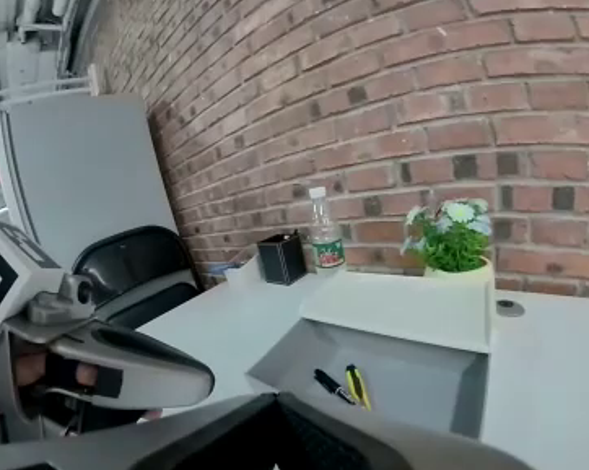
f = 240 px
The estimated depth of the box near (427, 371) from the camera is 248 millimeters.
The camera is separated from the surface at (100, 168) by 705 millimeters.
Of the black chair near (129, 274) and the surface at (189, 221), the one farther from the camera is the surface at (189, 221).
